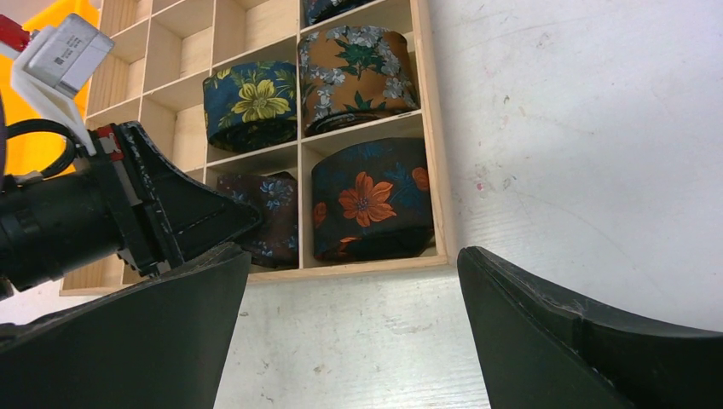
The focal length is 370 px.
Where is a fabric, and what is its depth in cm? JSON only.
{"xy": [355, 64], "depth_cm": 29.2}
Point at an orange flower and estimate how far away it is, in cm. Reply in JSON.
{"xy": [362, 200], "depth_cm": 25.8}
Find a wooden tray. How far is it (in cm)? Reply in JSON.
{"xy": [184, 38], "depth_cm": 49.1}
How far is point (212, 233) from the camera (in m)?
0.27
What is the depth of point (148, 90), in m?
0.43
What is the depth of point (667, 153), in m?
0.24
